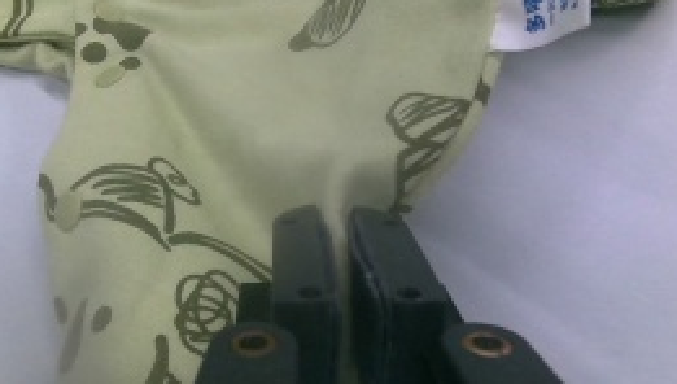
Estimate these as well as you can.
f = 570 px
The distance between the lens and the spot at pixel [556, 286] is 15 centimeters.
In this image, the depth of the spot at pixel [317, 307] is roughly 7 centimeters.
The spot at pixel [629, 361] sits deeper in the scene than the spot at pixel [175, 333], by 5 centimeters.
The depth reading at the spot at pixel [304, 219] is 10 centimeters.
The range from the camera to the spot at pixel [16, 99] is 17 centimeters.
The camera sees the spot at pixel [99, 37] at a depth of 17 centimeters.
